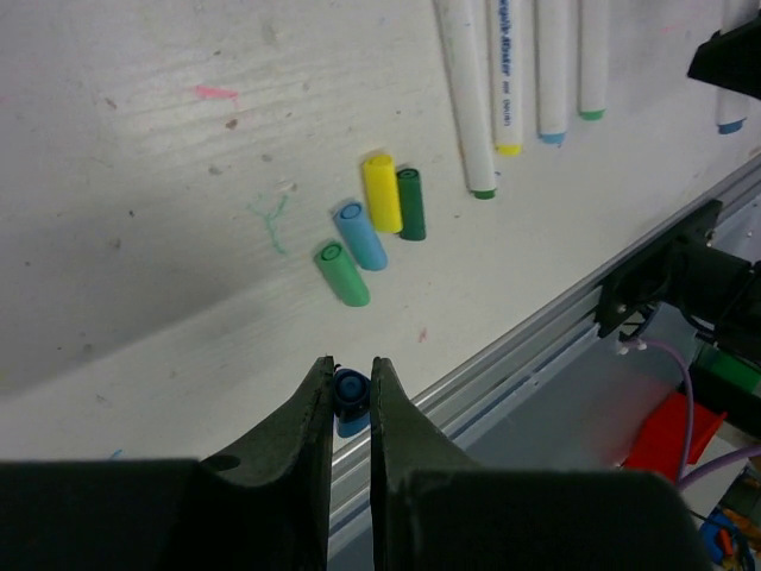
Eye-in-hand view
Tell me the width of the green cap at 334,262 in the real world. Roughly 0.013 m.
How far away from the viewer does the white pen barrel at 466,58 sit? Roughly 0.179 m.
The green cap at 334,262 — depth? Roughly 0.185 m.
